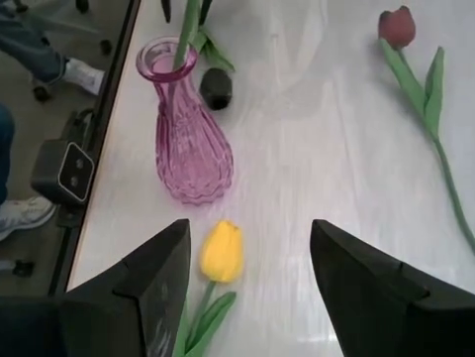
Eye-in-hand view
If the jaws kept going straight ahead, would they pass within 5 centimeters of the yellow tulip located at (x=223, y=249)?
no
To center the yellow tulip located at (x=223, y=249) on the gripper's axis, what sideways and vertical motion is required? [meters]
left by 0.010 meters, then down by 0.083 meters
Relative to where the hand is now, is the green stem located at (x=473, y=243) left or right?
right
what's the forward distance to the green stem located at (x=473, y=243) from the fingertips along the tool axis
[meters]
0.134 meters
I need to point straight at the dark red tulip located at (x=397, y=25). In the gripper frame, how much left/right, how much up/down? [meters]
right by 0.184 meters, then up by 0.093 meters
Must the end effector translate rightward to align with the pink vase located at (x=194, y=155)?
no
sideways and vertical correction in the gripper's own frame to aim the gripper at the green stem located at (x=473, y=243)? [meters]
right by 0.200 meters, then down by 0.086 meters
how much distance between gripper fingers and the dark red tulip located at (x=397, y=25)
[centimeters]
36.0 centimeters
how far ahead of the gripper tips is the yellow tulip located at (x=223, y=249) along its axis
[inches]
4.8 inches
